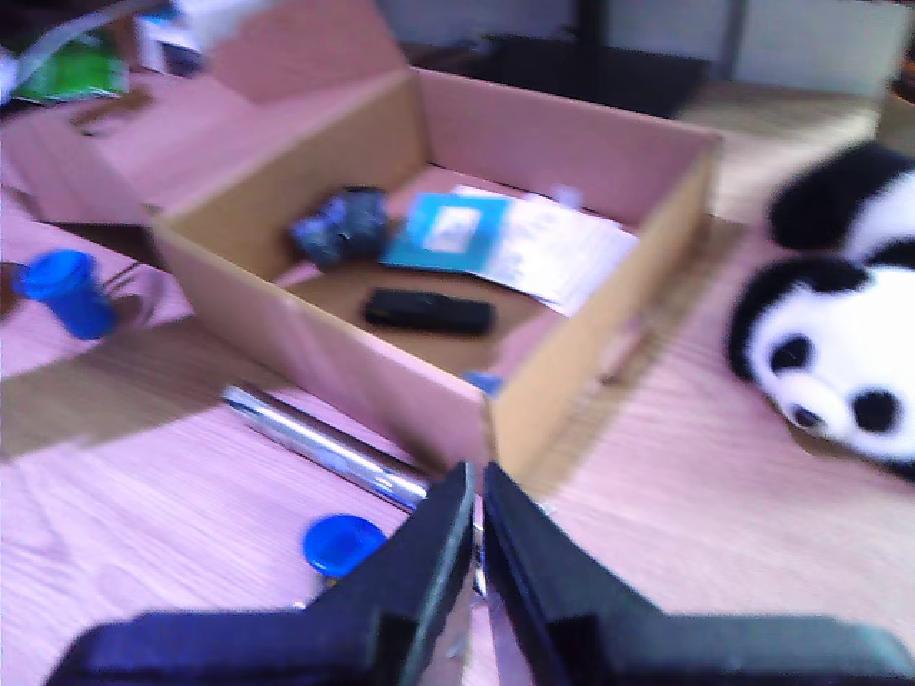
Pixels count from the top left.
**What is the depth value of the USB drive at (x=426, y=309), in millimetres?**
337

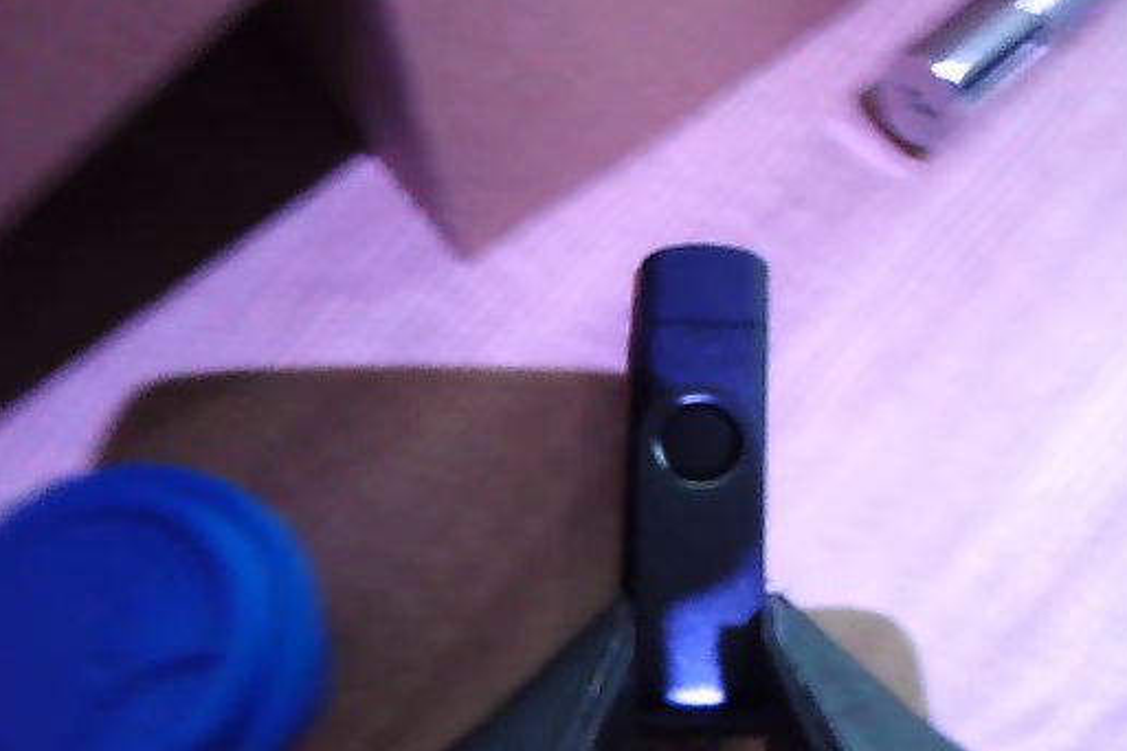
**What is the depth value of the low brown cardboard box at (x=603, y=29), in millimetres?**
130

